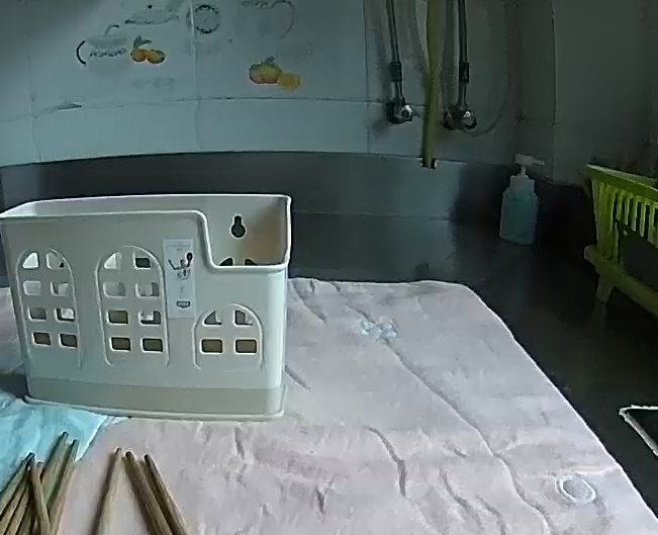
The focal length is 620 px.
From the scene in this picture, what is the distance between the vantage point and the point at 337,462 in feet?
1.211

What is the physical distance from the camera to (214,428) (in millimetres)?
390

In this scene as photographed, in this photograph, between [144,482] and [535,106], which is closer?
[144,482]

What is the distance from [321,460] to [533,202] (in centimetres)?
88.3

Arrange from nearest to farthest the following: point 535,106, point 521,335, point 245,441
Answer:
point 245,441
point 521,335
point 535,106

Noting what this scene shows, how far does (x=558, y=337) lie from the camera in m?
0.674

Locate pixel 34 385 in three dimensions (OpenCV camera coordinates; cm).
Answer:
(-21.4, 8.3, 41.2)

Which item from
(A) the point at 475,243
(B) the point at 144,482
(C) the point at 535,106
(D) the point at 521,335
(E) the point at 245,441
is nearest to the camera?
(B) the point at 144,482

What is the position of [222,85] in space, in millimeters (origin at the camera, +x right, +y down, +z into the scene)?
(-187, -364, 1190)

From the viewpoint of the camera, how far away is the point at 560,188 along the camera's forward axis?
1.125 meters

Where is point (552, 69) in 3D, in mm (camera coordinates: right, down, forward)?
(443, -392, 1106)

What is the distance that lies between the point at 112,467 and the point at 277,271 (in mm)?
159

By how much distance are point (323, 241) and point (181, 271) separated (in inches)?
24.88

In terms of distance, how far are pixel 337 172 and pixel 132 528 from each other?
40.03 inches

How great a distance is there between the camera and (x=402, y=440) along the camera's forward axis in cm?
39.9

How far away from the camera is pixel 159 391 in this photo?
1.326 ft

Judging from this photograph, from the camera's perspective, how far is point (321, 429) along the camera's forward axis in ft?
1.325

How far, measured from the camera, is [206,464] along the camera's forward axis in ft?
1.167

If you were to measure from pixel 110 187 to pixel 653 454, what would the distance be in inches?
41.61

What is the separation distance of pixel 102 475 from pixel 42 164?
3.248 feet

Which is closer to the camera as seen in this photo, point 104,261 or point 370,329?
point 104,261

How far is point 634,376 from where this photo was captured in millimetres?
597

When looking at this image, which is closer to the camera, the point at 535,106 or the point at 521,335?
the point at 521,335
